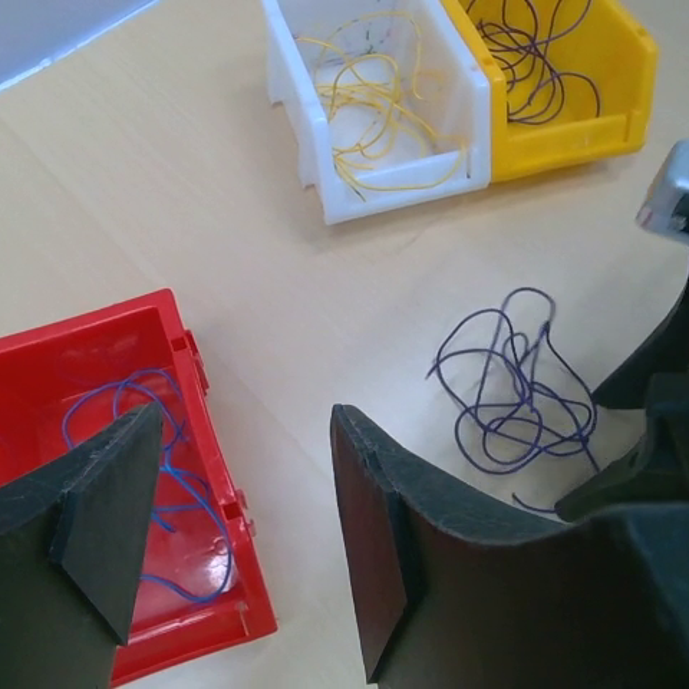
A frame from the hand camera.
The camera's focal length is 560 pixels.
the red plastic bin near <19, 381> separation from fingertips:
21.3 centimetres
hand lateral shift for the yellow bin near <609, 49>:
Right 25.1 centimetres
side offset the white bin near <452, 86>:
Right 13.4 centimetres
fingertip plane to the yellow bin near <609, 49>:
33.4 centimetres
viewer distance to the white bin near <452, 86>:
38.1 centimetres
